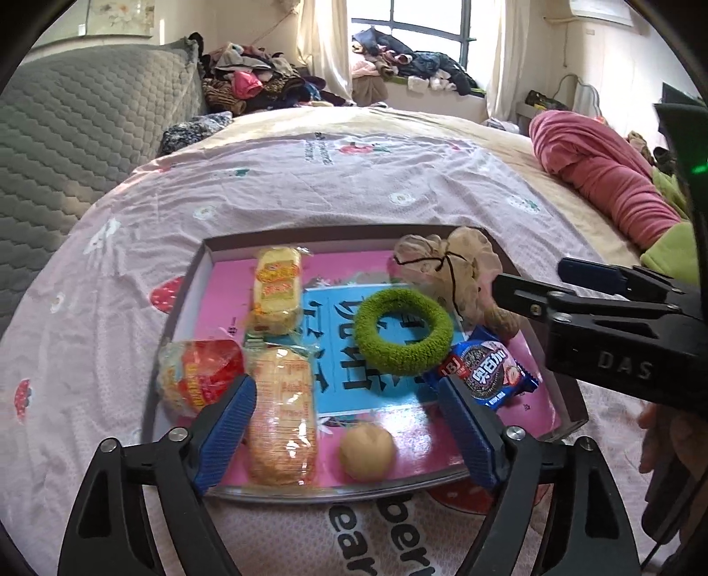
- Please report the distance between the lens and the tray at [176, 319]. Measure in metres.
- about 0.190 metres
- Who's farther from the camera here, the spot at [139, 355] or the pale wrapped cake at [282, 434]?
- the spot at [139, 355]
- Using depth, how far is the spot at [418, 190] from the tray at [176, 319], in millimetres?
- about 351 millimetres
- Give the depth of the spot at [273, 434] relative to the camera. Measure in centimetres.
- about 13.2 centimetres
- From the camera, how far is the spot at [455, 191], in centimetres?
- about 37.3 centimetres
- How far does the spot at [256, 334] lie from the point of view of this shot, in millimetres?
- about 209 millimetres
